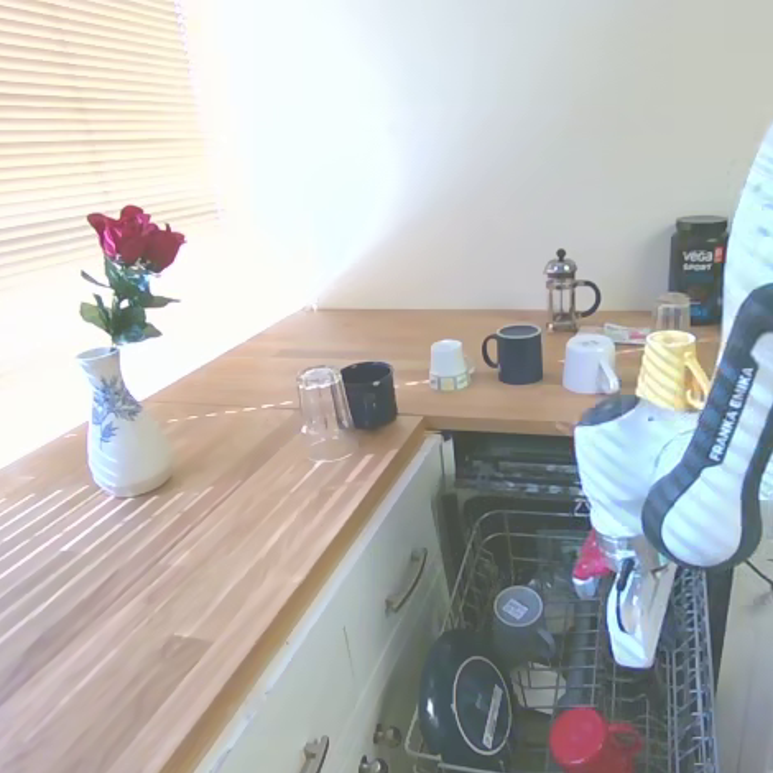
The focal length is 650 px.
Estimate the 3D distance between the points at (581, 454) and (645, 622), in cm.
18.0
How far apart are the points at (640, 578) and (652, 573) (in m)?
0.024
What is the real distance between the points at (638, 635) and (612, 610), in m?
0.033
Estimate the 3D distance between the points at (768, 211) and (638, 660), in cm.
43.9
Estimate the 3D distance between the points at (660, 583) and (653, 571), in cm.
3.4
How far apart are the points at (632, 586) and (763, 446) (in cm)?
22.8
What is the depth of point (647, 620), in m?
0.668
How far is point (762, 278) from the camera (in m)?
0.512
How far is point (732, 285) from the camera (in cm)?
53.6
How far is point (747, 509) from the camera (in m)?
0.537
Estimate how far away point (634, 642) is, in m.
0.653
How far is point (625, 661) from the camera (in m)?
0.665
